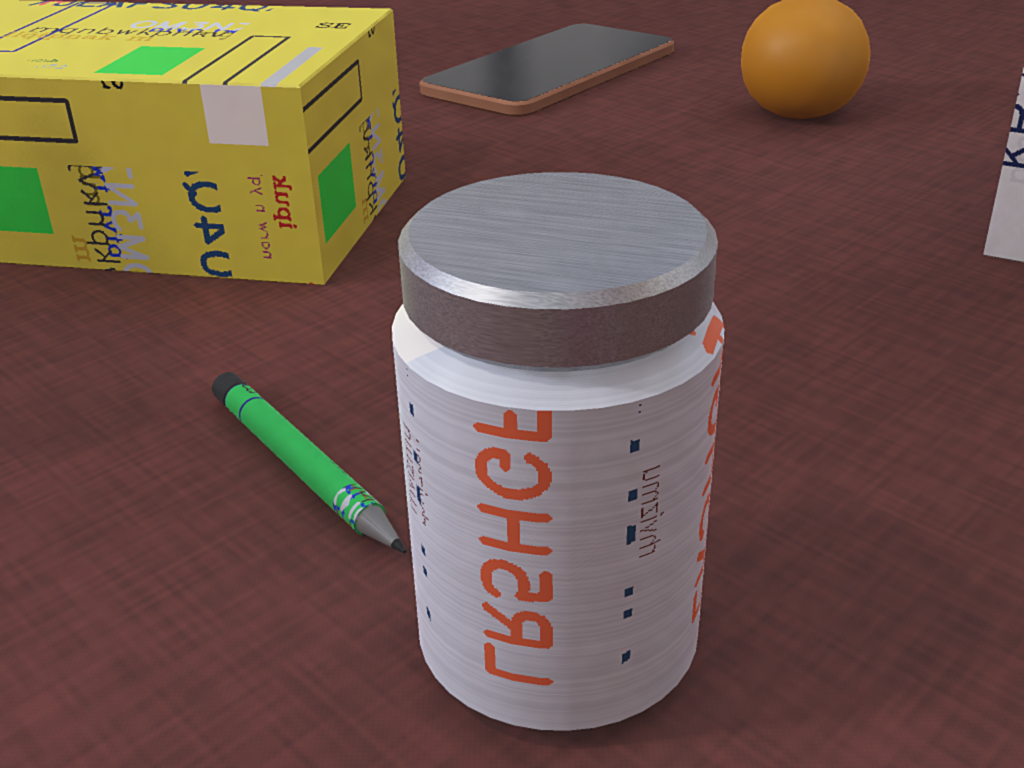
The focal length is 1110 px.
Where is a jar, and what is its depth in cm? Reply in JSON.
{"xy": [558, 441], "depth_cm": 19.2}
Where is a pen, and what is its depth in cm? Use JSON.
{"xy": [306, 460], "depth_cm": 30.9}
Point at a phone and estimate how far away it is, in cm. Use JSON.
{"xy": [546, 69], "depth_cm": 63.4}
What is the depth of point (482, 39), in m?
0.73
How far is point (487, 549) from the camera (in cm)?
20.9
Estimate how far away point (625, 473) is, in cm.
19.8
